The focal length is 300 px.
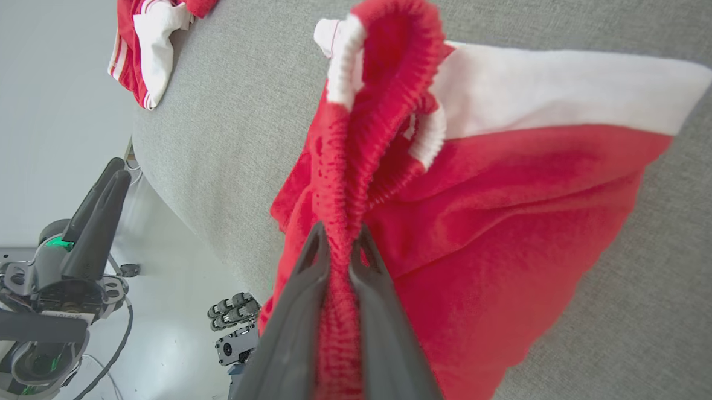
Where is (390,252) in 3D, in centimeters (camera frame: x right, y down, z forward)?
(1.6, 2.4, 13.7)

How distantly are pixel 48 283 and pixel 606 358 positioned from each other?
310 mm

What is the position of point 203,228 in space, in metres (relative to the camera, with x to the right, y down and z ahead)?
(-0.160, 0.031, 0.307)

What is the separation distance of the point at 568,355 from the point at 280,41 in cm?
26.2

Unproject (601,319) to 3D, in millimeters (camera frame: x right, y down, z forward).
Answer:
(102, 50, 123)

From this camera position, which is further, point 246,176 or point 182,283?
point 182,283

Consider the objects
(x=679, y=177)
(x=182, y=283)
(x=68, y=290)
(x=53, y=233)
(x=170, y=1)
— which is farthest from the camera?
(x=182, y=283)

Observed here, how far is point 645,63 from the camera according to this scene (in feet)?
0.354

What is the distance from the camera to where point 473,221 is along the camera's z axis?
0.423 feet

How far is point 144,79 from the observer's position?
0.321 meters

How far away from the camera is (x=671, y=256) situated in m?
0.111

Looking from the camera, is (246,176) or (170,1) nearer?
(246,176)

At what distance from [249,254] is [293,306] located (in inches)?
8.21

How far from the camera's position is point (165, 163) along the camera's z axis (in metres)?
0.345

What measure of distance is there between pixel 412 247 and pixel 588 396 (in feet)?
0.324

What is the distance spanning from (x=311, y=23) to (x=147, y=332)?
45.47 inches

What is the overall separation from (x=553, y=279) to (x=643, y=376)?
2.02 inches

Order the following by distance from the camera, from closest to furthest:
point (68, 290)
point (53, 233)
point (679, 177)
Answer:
point (679, 177) → point (68, 290) → point (53, 233)

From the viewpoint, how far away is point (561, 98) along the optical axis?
114 mm

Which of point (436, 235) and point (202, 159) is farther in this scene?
point (202, 159)

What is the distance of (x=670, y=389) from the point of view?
11.0 centimetres

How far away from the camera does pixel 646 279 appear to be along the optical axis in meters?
0.115

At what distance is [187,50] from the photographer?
30.6 cm
